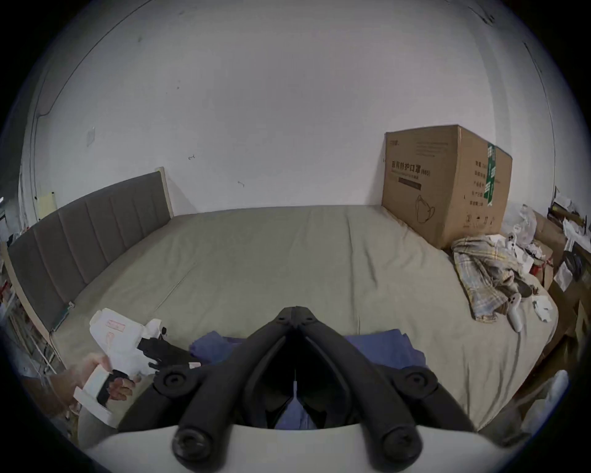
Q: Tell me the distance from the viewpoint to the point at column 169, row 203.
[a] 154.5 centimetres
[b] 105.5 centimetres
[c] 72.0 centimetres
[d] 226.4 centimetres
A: [b]
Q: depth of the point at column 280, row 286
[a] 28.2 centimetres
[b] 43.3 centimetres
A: [b]
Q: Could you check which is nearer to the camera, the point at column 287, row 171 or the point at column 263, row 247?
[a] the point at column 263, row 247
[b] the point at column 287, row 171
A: [a]
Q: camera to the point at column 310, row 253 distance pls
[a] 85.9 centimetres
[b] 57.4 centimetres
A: [b]
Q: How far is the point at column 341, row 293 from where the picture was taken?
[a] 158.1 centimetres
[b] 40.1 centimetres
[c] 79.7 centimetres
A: [b]
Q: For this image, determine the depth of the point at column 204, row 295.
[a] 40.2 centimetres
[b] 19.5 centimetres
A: [a]
